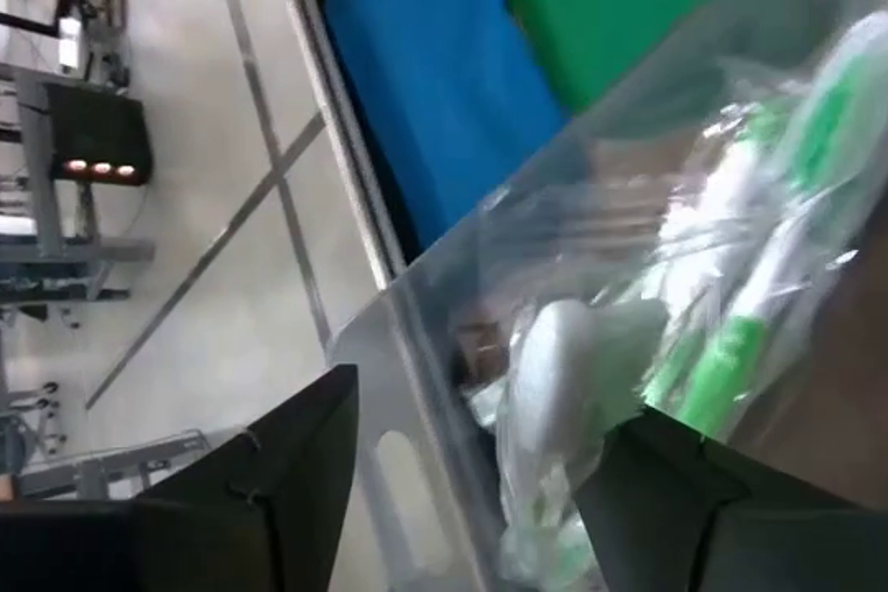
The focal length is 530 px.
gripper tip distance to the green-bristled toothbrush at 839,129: 0.081 m
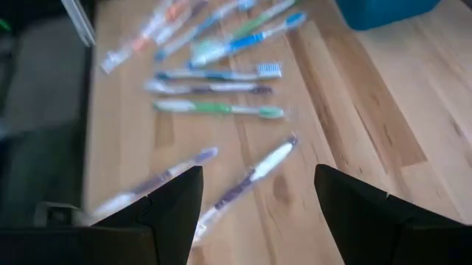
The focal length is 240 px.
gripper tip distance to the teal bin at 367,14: 0.278 m
